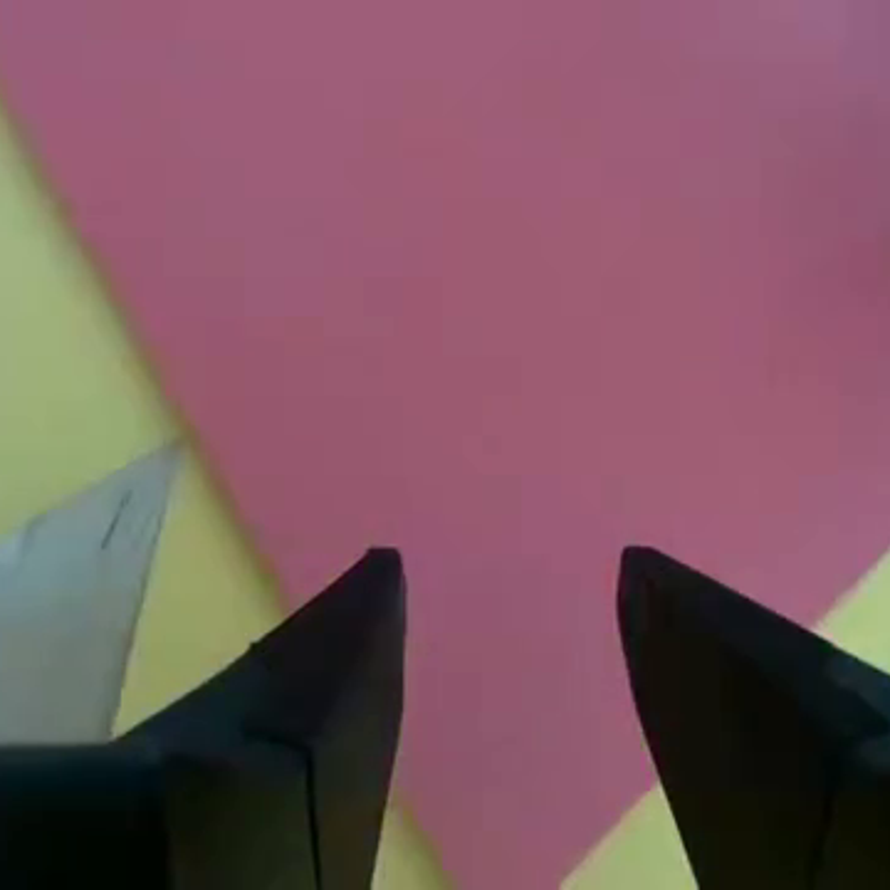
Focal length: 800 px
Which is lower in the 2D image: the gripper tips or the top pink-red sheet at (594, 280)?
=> The gripper tips.
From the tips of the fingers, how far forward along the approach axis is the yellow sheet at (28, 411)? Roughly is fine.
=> 27 mm.
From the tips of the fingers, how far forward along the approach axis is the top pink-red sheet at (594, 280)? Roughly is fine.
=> 90 mm.
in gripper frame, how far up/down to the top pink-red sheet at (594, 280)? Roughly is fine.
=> Up: 30 mm.
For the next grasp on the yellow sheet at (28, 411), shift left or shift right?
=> Left.
